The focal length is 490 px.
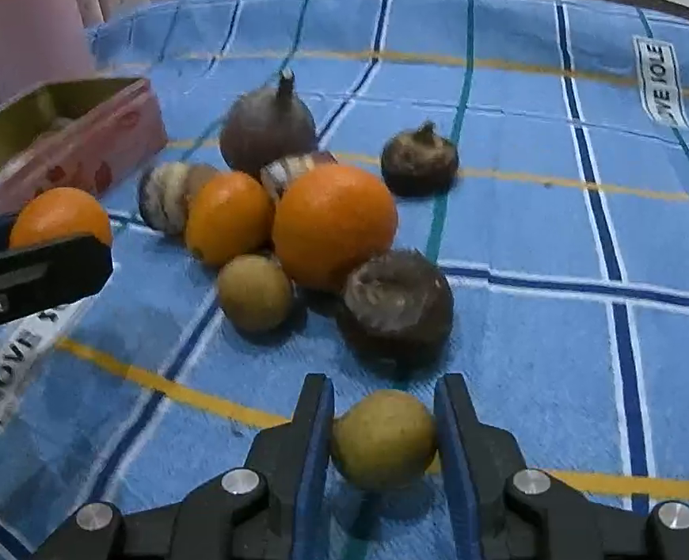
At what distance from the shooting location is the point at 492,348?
0.514 feet

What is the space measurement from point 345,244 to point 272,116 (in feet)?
0.316

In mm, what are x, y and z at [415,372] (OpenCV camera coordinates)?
(23, 30, 154)

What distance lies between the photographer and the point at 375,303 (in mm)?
150

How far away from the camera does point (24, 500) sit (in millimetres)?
123

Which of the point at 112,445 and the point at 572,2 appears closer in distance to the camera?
the point at 112,445

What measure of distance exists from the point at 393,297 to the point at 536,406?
5.6 centimetres

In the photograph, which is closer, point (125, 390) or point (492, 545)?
point (492, 545)

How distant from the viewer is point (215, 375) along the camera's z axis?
0.160 meters

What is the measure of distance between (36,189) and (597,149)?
1.019ft

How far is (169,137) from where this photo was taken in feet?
0.996

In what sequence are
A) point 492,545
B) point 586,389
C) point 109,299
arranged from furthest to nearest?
1. point 109,299
2. point 586,389
3. point 492,545

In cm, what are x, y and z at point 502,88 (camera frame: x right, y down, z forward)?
(11.1, -13.6, 31.4)

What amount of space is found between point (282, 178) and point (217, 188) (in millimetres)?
27

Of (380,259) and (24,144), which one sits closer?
(380,259)

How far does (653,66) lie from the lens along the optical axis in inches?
11.56

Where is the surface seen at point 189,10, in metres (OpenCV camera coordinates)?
(-0.169, -0.281, 0.439)

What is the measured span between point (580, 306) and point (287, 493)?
13.2 centimetres

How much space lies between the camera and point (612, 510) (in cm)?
6.7

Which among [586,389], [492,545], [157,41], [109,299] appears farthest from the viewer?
[157,41]

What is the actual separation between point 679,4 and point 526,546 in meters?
2.417

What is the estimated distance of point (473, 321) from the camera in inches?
6.56

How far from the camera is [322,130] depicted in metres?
0.283
